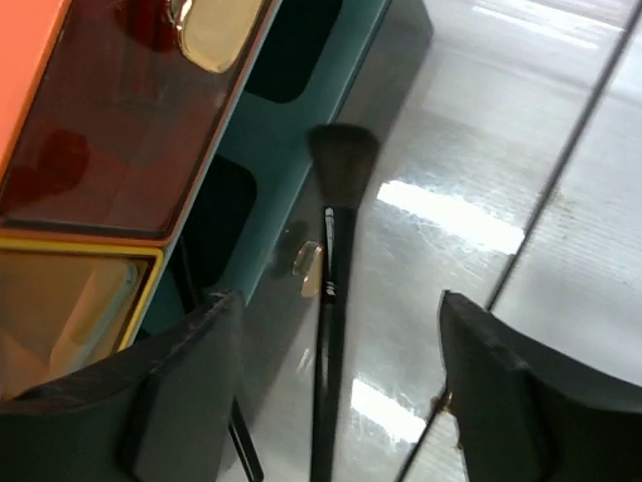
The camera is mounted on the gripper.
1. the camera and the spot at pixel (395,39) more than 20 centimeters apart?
Yes.
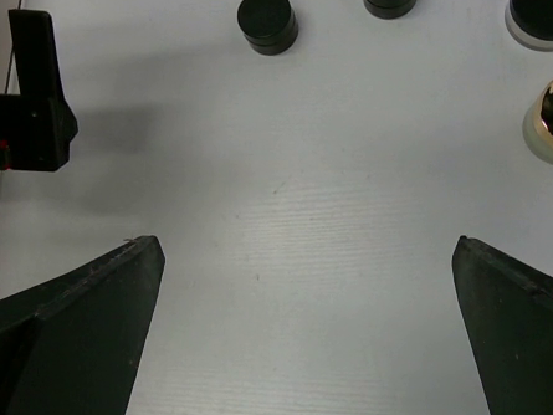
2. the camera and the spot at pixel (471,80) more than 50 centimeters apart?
No.
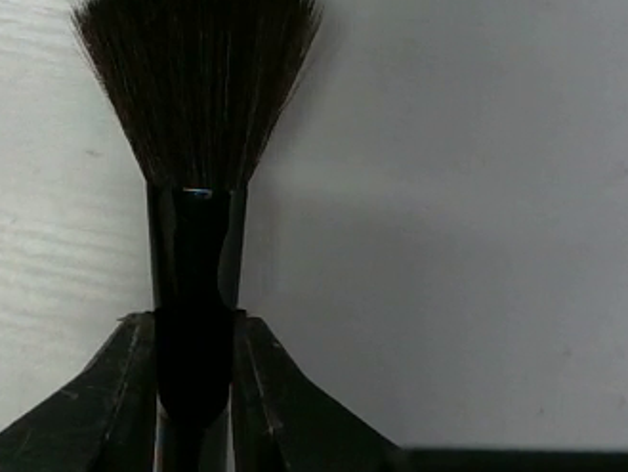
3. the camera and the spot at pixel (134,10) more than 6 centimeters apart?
Yes.
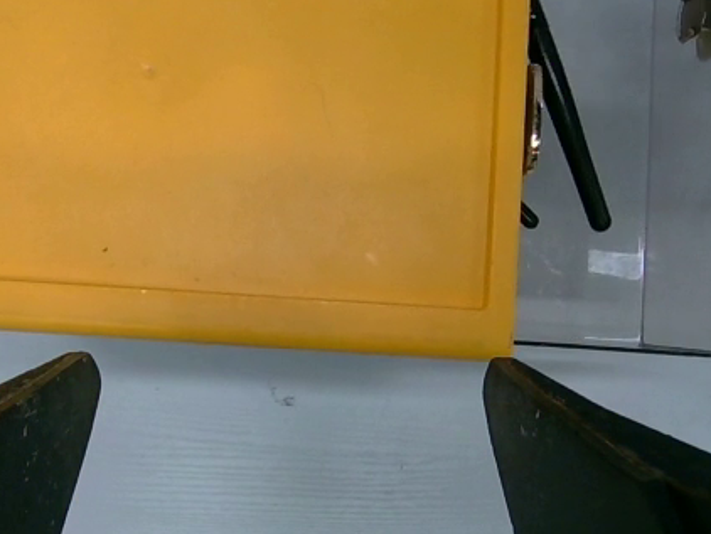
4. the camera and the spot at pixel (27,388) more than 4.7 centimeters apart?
Yes.
